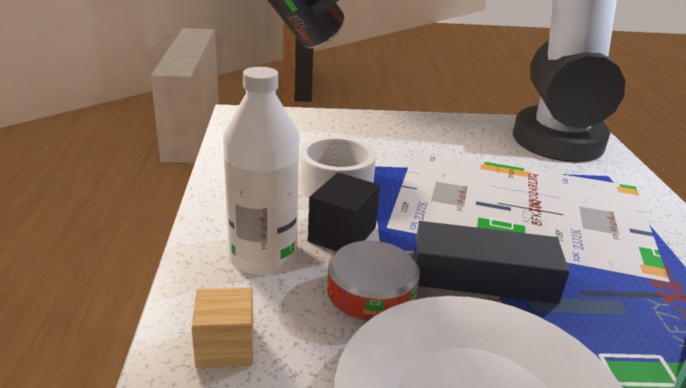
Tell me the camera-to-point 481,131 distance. Somewhere near 91.0 cm.
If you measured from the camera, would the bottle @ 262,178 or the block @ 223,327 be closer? The block, by the look of it.
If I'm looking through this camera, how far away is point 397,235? About 64.8 cm from the camera.
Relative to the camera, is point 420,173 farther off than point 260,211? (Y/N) Y
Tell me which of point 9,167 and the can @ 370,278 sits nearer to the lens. That would be the can @ 370,278.
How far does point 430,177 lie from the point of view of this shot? Depth: 76.8 cm.
